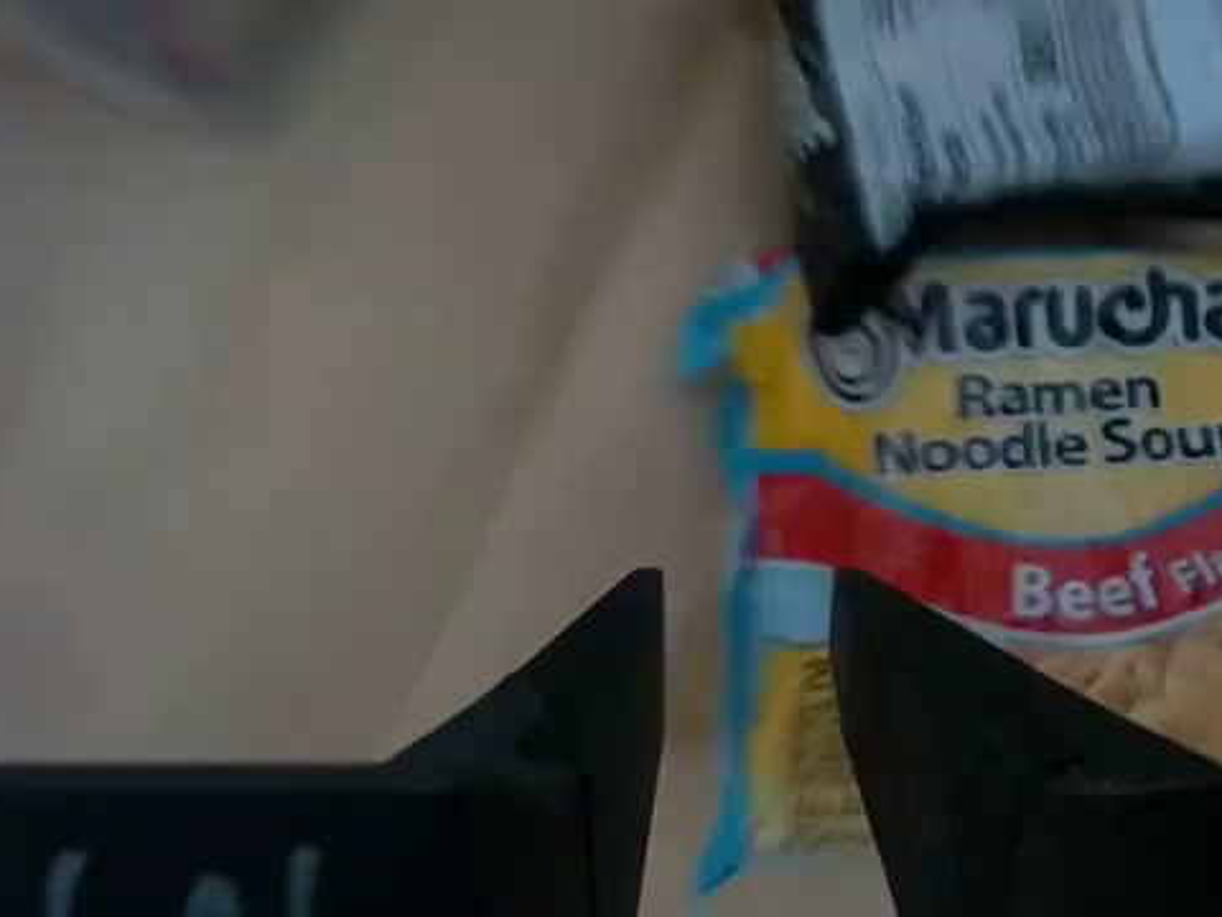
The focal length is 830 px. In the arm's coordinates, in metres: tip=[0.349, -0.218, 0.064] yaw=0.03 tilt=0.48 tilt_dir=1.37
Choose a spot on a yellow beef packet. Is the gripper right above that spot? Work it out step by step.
Yellow beef packet: at (1060, 485)
Going straight down, the gripper lands at: (691, 592)
Offset right in the image ≈ 0.065 m
Offset up in the image ≈ 0.020 m
Image right, in the arm's axes = (cos(yaw), sin(yaw)) = (cos(0.03), sin(0.03)) = (1.000, 0.030)
Image up, in the arm's axes = (-sin(yaw), cos(yaw)) = (-0.030, 1.000)
Move = offset right × image right + offset up × image up = 0.065 × (1.000, 0.030) + 0.020 × (-0.030, 1.000) = (0.064, 0.022) m
Goal = tip + move = (0.349, -0.218) + (0.064, 0.022) = (0.413, -0.196) m
Length of the move = √(0.064² + 0.022²) = 0.068 m
Lined up (within 0.02 m)? 0.068 ≥ 0.02, so no
